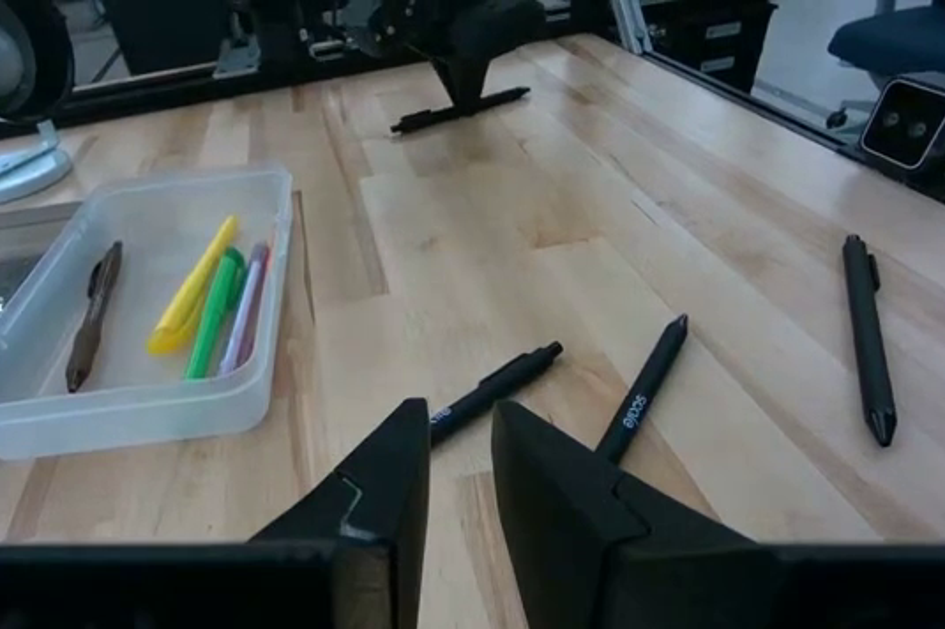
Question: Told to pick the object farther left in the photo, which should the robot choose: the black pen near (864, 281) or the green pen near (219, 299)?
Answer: The green pen.

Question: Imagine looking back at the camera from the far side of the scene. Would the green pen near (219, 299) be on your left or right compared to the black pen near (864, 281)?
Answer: Right.

